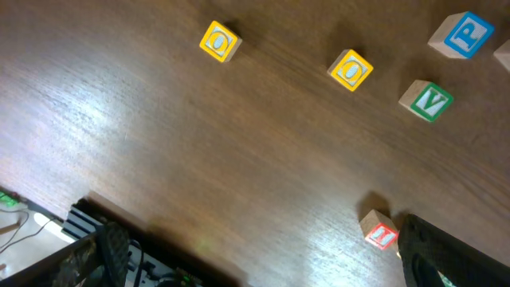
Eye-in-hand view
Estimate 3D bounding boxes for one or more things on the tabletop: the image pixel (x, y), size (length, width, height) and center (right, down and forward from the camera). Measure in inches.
yellow letter block: [221, 43]; [1.3, 1.2, 1.3]; [-1.3, -4.2, 10.9] in

